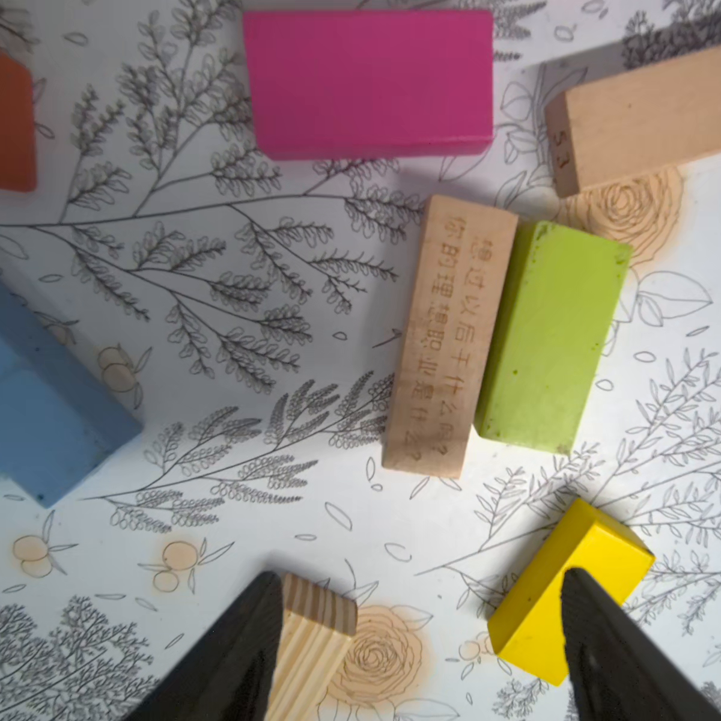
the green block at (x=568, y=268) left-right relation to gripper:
right
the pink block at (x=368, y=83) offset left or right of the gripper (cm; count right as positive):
-1.2
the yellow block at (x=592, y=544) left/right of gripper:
right
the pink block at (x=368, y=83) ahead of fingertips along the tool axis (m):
0.054
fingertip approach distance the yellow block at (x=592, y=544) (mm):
30
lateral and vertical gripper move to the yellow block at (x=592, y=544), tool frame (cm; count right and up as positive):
[5.7, -2.2]
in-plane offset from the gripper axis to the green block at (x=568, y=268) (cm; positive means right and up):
[4.2, 5.8]
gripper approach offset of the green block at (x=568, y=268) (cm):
4.8
